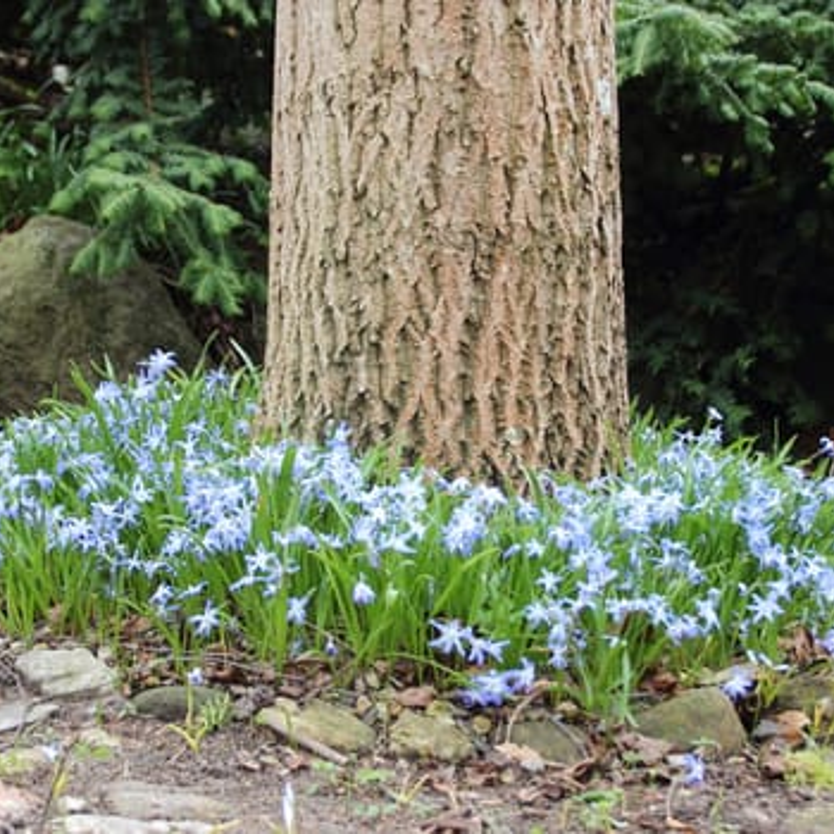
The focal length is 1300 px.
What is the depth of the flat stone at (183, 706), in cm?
249.6
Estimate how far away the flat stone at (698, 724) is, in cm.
251.2
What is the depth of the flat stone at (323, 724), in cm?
241.0
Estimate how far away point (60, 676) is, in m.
2.62
